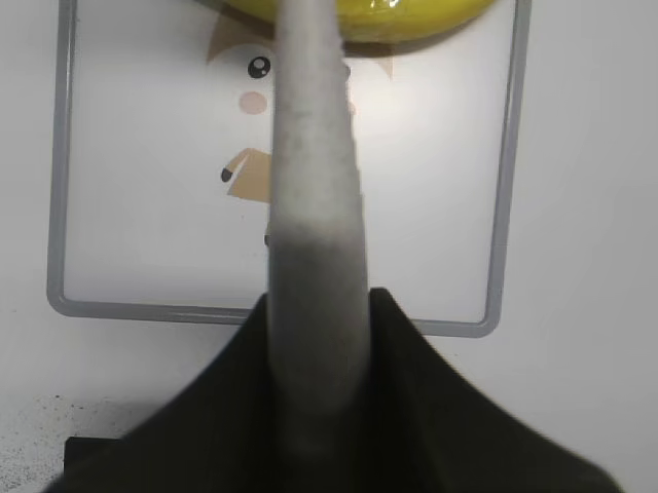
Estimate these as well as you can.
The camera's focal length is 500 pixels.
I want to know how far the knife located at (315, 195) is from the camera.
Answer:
I'd estimate 8.8 centimetres.
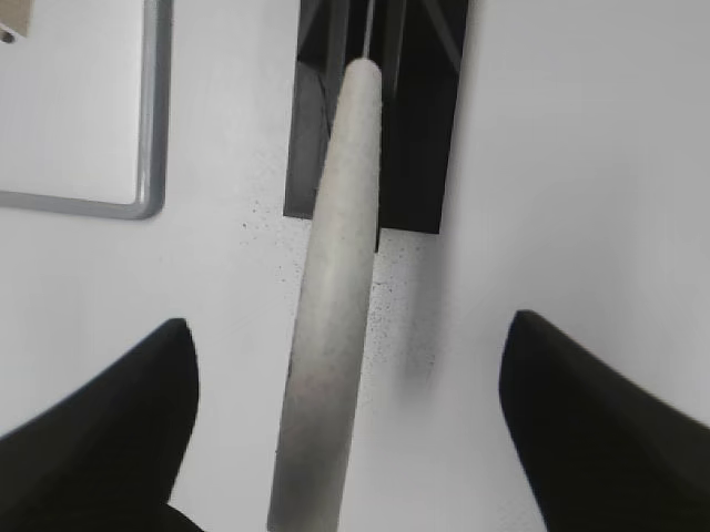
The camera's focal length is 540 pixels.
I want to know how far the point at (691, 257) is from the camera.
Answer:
I'd estimate 26.2 centimetres.
